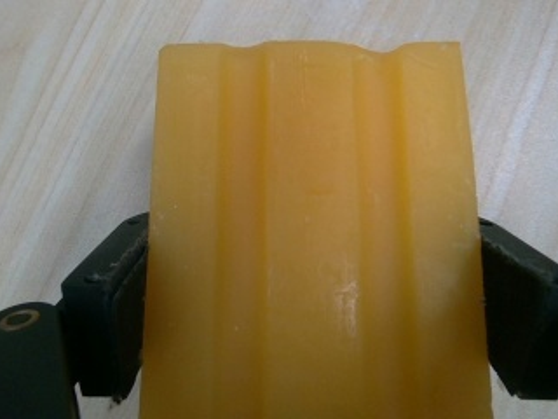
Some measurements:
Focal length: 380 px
The point at (300, 238) is how far from the point at (394, 23)? Report lengths in cm. No need to be exact. Format: JSON Answer: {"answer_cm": 9}
The orange block at (311, 236) and the point at (534, 233): which one is nearer to the camera? Format: JSON Answer: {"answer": "orange block at (311, 236)"}
Does the camera see the point at (300, 238) from a shorter distance than the point at (394, 23)? Format: JSON Answer: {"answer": true}
Guess how far the point at (215, 151) is from the lens. Report lengths in cm. No need to be exact. Format: JSON Answer: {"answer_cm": 7}
What's the range from the camera to the point at (398, 330)? Report lengths in cm. No need to be exact. Format: JSON Answer: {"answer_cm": 7}
Find the depth of the point at (215, 397). Report lengths in cm. No need to be exact. Format: JSON Answer: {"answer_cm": 7}
